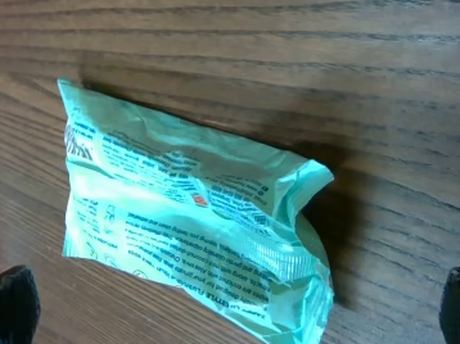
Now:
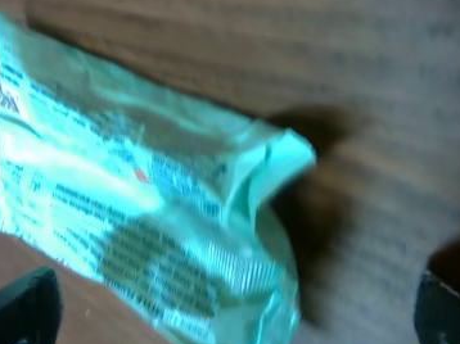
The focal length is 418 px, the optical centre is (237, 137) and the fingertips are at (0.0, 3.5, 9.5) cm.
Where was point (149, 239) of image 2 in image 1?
[210, 248]
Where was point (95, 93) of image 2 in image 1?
[152, 137]
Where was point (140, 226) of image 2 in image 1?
[201, 239]
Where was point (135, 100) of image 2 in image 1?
[185, 141]
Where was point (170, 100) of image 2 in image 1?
[212, 138]
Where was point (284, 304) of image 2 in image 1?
[321, 287]
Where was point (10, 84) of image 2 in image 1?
[85, 137]
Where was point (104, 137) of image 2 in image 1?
[171, 174]
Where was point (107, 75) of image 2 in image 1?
[158, 121]
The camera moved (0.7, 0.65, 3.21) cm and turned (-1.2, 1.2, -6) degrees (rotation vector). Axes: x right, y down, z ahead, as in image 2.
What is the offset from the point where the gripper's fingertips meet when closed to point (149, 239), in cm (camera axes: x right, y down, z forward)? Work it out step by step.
In image 1: (210, 248)
Lens distortion: small
Without the rotation = (210, 248) rotated by (1.2, -1.2, 6) degrees = (190, 235)
Disparity in x = 190 - 149 = 41 px
Pixels from centre = 190 - 237 = -47 px
Depth = (focal length * move right - pixels from centre * move ahead) / disparity = (418 * 0.7 - (-47) * 3.21) / 41 = (292.6 - (-150.87)) / 41 = 443.47 / 41 = 10.8 cm
Right of the camera = (x - centre x) * depth / focal length = (149 - 237) * 10.8 / 418 = -2.3 cm
Down from the camera = (y - centre y) * depth / focal length = (239 - 137) * 10.8 / 418 = 2.6 cm
From the fingertips = (right, down, depth) - fingertips = (-2.3, 2.6, 10.8) - (0.0, 3.5, 9.5) = (-2.3, -0.9, 1.3) cm
Would the fingertips close on that exact spot? no
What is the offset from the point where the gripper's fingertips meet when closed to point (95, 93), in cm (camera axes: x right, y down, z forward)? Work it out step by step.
In image 1: (152, 137)
Lens distortion: small
Without the rotation = (152, 137) rotated by (1.2, -1.2, 6) degrees = (144, 119)
Disparity in x = 144 - 95 = 49 px
Pixels from centre = 144 - 237 = -93 px
Depth = (focal length * move right - pixels from centre * move ahead) / disparity = (418 * 0.7 - (-93) * 3.21) / 49 = (292.6 - (-298.53)) / 49 = 591.13 / 49 = 12.1 cm
Right of the camera = (x - centre x) * depth / focal length = (95 - 237) * 12.1 / 418 = -4.1 cm
Down from the camera = (y - centre y) * depth / focal length = (93 - 137) * 12.1 / 418 = -1.3 cm
From the fingertips = (right, down, depth) - fingertips = (-4.1, -1.3, 12.1) - (0.0, 3.5, 9.5) = (-4.1, -4.8, 2.6) cm
Would the fingertips close on that exact spot? no
